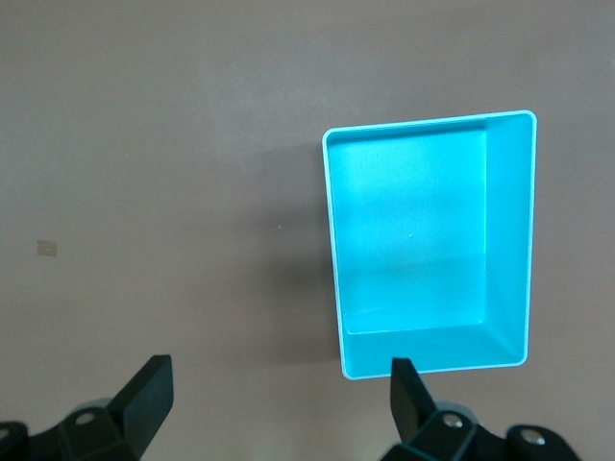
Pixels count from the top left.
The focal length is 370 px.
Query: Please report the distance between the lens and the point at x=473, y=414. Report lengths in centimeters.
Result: 60.8 centimeters
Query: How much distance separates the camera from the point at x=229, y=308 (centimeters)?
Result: 57.4 centimeters
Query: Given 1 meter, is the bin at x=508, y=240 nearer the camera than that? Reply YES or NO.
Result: YES
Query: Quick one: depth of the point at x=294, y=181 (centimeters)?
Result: 53.1 centimeters
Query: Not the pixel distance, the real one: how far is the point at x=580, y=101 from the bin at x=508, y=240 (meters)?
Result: 0.220 meters
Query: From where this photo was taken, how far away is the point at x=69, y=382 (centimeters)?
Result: 60.5 centimeters
